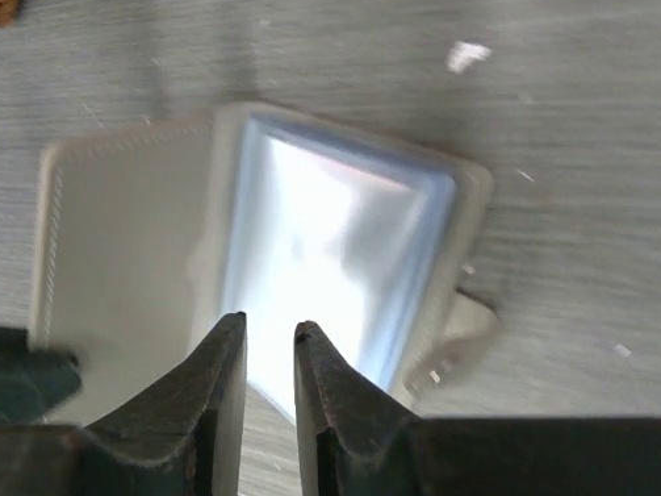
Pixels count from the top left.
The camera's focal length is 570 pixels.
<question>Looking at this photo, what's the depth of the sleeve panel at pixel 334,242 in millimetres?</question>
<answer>approx. 190 millimeters</answer>
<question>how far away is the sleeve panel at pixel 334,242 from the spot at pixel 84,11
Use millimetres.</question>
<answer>approx. 125 millimeters</answer>
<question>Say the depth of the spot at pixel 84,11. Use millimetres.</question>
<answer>approx. 202 millimeters</answer>
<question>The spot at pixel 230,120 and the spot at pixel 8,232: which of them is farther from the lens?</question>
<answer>the spot at pixel 8,232</answer>
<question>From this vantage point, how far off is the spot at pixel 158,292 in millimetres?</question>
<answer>approx. 174 millimeters</answer>
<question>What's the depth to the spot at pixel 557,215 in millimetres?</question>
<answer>approx. 166 millimeters</answer>
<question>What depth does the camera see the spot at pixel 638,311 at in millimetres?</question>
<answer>approx. 167 millimeters</answer>
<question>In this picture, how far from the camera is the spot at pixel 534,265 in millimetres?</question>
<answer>approx. 174 millimeters</answer>
